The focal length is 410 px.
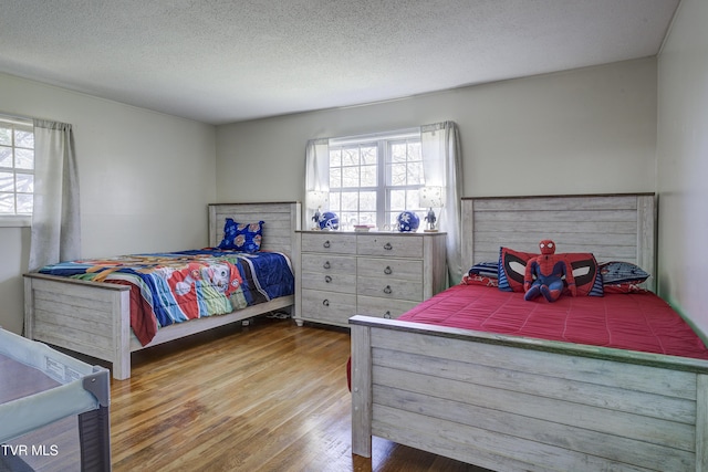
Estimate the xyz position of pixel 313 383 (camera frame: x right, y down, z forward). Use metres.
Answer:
(-0.27, 0.97, 2.71)

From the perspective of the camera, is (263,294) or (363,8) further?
(263,294)

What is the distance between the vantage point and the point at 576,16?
7.88 feet

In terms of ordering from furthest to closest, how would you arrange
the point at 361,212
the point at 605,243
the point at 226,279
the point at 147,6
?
the point at 361,212
the point at 226,279
the point at 605,243
the point at 147,6

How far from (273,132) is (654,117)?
12.1 ft

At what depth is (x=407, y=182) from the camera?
13.5ft

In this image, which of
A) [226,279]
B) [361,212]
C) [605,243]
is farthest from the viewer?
[361,212]

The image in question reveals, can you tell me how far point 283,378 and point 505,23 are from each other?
2670 mm

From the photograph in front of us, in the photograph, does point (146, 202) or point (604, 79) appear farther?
point (146, 202)

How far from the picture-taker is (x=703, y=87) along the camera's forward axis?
6.15 feet

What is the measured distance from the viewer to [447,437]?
1657 mm

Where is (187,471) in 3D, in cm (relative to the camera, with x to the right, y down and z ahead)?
(-71, 100, 174)

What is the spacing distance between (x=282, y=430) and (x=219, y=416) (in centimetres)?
40

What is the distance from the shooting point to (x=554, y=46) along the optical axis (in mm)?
2834

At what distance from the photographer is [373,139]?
4258 mm

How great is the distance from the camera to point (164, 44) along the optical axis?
2.76m

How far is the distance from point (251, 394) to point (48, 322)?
1.97 meters

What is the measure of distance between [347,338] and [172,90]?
2.79 meters

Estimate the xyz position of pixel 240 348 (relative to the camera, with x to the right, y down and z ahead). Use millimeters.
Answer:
(-950, 945, 3438)

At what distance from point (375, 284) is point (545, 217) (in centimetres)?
154

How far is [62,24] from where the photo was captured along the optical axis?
2.48 meters

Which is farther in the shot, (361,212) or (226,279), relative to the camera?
(361,212)

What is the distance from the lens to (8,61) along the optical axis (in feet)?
10.2
